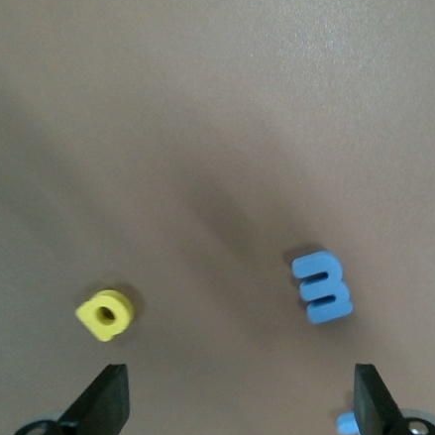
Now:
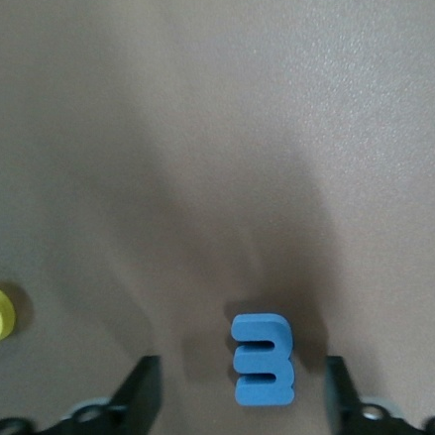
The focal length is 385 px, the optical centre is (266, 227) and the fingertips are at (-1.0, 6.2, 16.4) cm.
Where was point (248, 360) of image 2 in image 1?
[311, 291]
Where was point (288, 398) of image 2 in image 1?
[349, 309]
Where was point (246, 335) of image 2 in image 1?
[305, 272]
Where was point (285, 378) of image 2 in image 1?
[343, 295]
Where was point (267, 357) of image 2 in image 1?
[325, 284]
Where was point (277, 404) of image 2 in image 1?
[342, 315]
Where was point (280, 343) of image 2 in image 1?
[332, 271]
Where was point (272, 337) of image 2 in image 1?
[325, 268]
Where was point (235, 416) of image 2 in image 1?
[311, 333]
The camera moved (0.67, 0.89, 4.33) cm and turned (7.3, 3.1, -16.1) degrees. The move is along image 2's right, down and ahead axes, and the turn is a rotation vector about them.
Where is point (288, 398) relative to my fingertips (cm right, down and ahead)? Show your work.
Same point in image 1: (349, 309)
Lens distortion: small
Corrected for the turn = (349, 309) rotated by (-7.3, -3.1, 16.1) degrees = (297, 378)
Parallax in y = 378 - 398 = -20 px
Pixels from centre = 378 - 227 = 151 px
Depth = (focal length * move down - pixels from centre * move ahead) / parallax = (385 * 0.89 - 151 * 4.33) / (-20) = (342.65 - 653.83) / (-20) = -311.18 / (-20) = 15.6 cm
Right of the camera = (x - centre x) * depth / focal length = (288 - 266) * 15.6 / 385 = 0.9 cm
Down from the camera = (y - centre y) * depth / focal length = (398 - 227) * 15.6 / 385 = 6.9 cm
Offset = (right, down, depth) - fingertips = (0.9, 6.9, 15.6) - (-1.0, 6.2, 16.4) = (1.9, 0.7, -0.8) cm
Would the fingertips close on that exact spot? yes
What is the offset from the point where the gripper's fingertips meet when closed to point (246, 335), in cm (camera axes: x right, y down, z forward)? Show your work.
Same point in image 1: (305, 272)
Lens distortion: small
Corrected for the turn = (305, 272) rotated by (-7.3, -3.1, 16.1) degrees = (264, 328)
Parallax in x = 264 - 246 = 18 px
Pixels from centre = 264 - 266 = -2 px
Depth = (focal length * move right - pixels from centre * move ahead) / parallax = (385 * 0.67 - (-2) * 4.33) / 18 = (257.95 - (-8.66)) / 18 = 266.61 / 18 = 14.8 cm
Right of the camera = (x - centre x) * depth / focal length = (246 - 266) * 14.8 / 385 = -0.8 cm
Down from the camera = (y - centre y) * depth / focal length = (335 - 227) * 14.8 / 385 = 4.2 cm
Offset = (right, down, depth) - fingertips = (-0.8, 4.2, 14.8) - (-1.0, 6.2, 16.4) = (0.2, -2.0, -1.6) cm
Would the fingertips close on that exact spot? no
